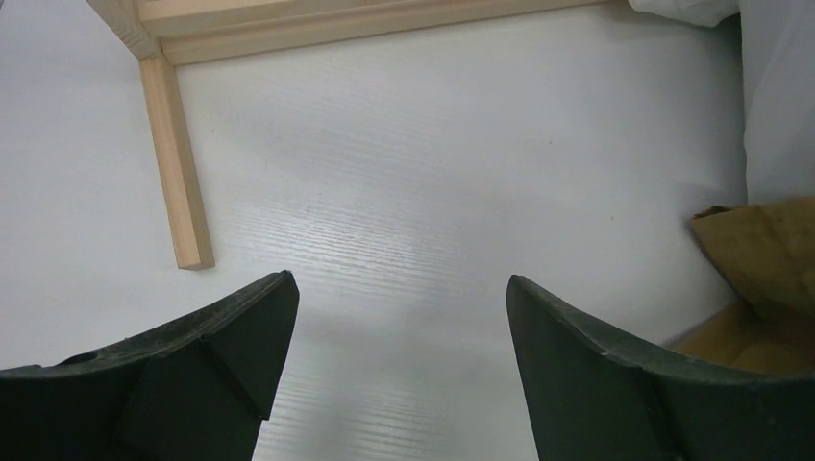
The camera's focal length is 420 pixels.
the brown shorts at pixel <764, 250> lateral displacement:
Right 22 cm
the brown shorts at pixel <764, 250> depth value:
26 cm
